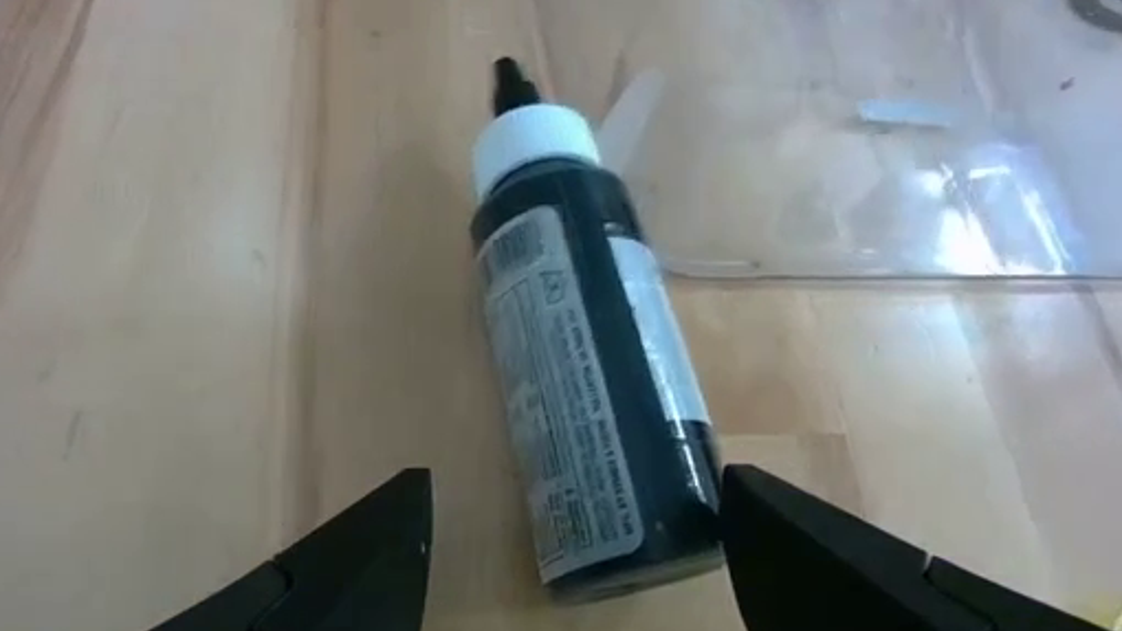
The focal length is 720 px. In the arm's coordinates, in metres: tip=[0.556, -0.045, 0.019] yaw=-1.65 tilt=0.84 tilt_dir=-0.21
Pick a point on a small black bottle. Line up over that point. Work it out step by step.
Small black bottle: at (595, 423)
Where the gripper would land: (595, 505)
Offset right in the image ~ -0.001 m
Offset up in the image ~ 0.012 m
Image right, in the arm's axes = (cos(yaw), sin(yaw)) = (cos(-1.65), sin(-1.65)) = (-0.079, -0.997)
Image up, in the arm's axes = (-sin(yaw), cos(yaw)) = (0.997, -0.079)
Move = offset right * image right + offset up * image up = -0.001 * (-0.079, -0.997) + 0.012 * (0.997, -0.079) = (0.012, 0.000) m
Target = tip + move = (0.556, -0.045) + (0.012, 0.000) = (0.568, -0.045) m
Length of the move = sqrt(0.012**2 + 0.000**2) = 0.012 m
Lined up before moving (within 0.02 m)? 0.012 < 0.02, so yes
